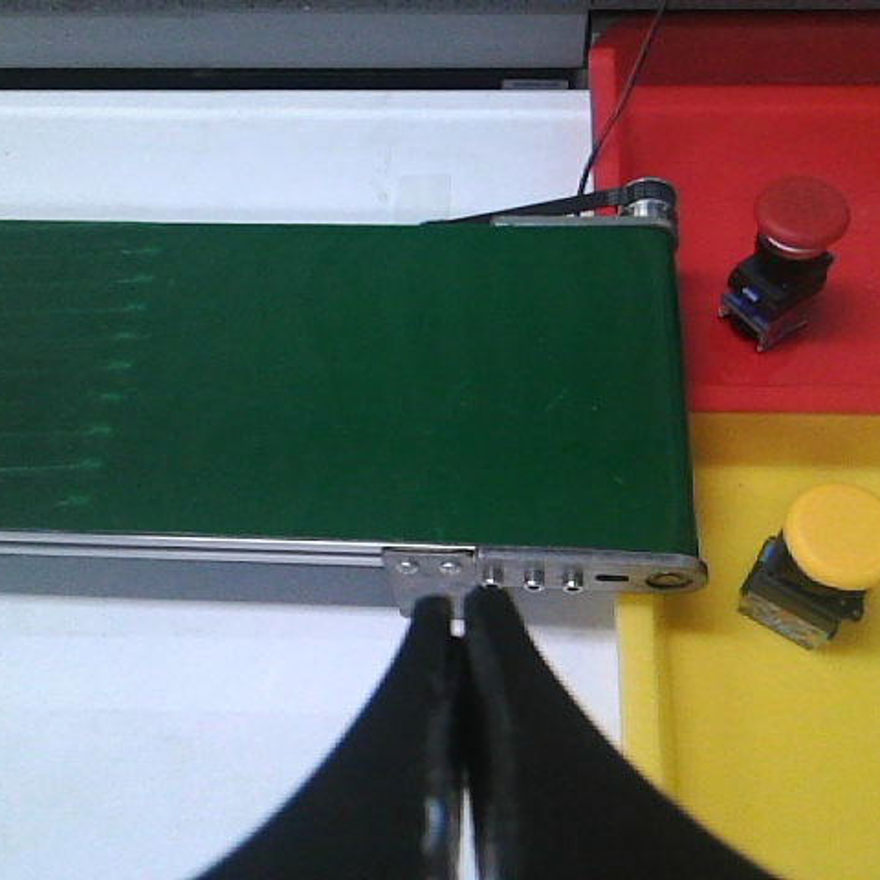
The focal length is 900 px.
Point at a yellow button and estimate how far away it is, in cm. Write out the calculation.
Pixel: (840, 532)
Edges: (842, 484), (842, 589)
Size in pixels = 589 - 484 = 105 px
Actual size: about 3.7 cm
Depth = focal length * actual size / size in pixels = 900 * 3.7 / 105 = 31.7 cm
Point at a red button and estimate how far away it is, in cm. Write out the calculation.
Pixel: (803, 215)
Edges: (770, 184), (829, 242)
Size in pixels = sqrt((829 - 770)^2 + (242 - 184)^2) = 83 px
Actual size: about 3.5 cm
Depth = focal length * actual size / size in pixels = 900 * 3.5 / 83 = 38.0 cm
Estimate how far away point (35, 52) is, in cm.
53.8
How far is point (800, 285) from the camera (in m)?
0.395
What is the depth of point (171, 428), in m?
0.347
